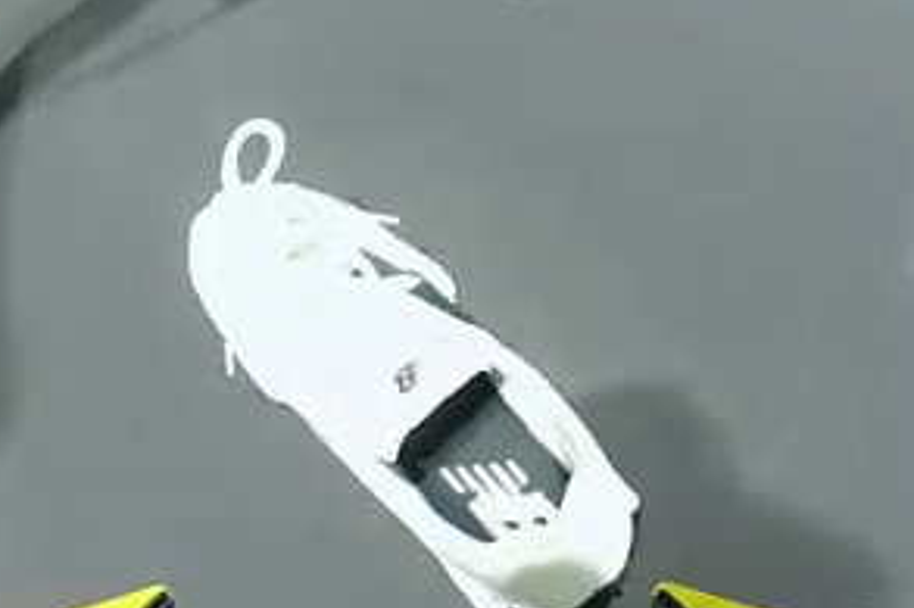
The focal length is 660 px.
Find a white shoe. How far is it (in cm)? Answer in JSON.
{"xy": [332, 313], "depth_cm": 27.4}
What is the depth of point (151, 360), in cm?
40.4
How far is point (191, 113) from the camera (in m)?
0.465
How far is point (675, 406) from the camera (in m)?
0.316
